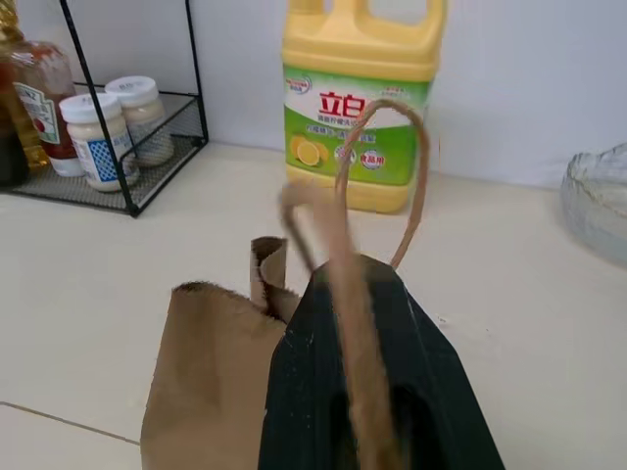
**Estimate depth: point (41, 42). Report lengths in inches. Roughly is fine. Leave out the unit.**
17

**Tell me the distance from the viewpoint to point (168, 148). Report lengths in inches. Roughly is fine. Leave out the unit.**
20

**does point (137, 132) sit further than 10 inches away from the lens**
Yes

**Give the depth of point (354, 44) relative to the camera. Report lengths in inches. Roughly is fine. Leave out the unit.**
14

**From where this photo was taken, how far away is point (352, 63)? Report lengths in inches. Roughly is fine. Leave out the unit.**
14

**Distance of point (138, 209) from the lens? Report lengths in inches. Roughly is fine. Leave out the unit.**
18

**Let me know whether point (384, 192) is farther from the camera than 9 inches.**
Yes

